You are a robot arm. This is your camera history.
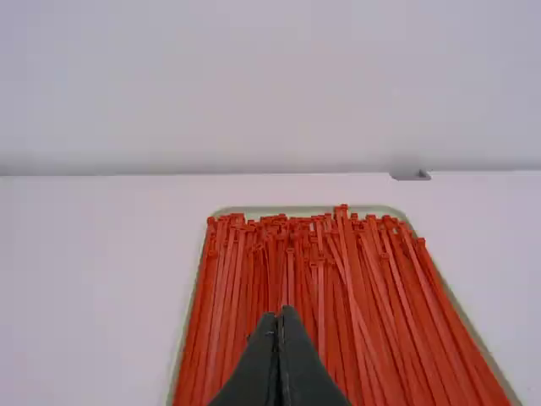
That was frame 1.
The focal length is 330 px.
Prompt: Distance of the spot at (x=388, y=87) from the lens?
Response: roughly 52.4 cm

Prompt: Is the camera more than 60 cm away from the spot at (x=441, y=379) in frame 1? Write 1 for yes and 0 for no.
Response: 0

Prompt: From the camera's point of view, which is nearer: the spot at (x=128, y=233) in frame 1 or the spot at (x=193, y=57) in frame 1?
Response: the spot at (x=128, y=233) in frame 1

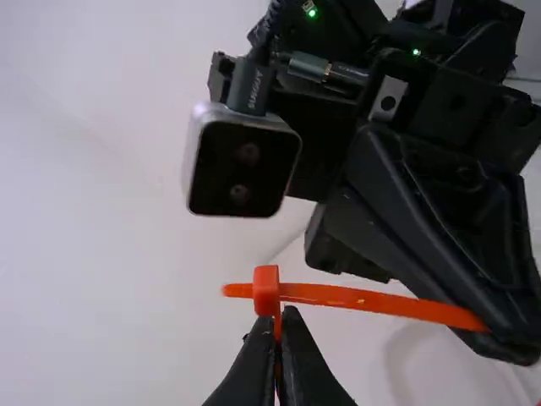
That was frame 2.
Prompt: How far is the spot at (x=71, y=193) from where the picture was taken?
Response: roughly 67.6 cm

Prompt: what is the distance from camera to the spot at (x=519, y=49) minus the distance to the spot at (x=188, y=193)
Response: roughly 58.7 cm

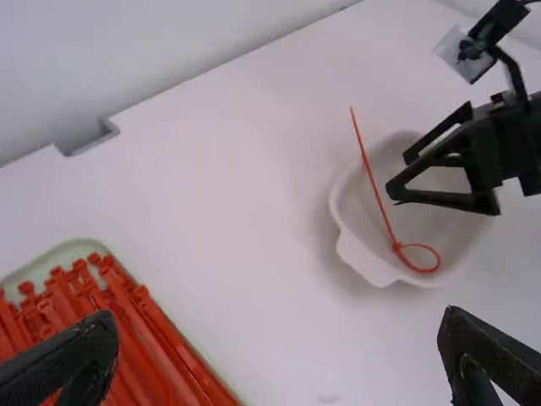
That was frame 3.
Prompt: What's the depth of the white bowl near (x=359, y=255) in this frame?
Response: roughly 29.2 cm

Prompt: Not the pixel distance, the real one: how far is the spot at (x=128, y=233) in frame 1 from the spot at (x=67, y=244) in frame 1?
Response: roughly 7.1 cm

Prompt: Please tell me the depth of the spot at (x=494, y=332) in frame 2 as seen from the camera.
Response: roughly 7.6 cm

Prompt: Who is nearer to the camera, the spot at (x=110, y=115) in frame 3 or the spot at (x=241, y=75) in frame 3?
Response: the spot at (x=110, y=115) in frame 3

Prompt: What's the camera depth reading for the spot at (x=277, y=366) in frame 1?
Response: roughly 7.2 cm

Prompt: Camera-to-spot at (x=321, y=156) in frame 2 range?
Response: roughly 15.9 cm

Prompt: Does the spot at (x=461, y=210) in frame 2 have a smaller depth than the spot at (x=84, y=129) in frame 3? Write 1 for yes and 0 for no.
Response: 1

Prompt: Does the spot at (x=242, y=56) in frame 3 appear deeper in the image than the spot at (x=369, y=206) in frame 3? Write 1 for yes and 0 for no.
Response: 1

